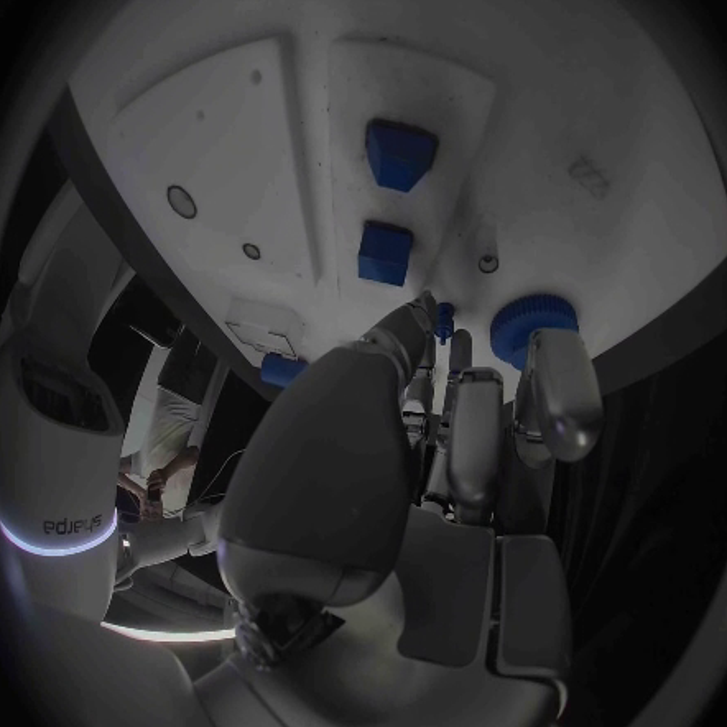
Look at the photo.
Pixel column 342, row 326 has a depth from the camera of 19.3 cm.
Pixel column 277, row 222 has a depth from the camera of 10.3 cm.
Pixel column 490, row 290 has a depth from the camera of 11.5 cm.
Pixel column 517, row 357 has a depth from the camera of 12.6 cm.
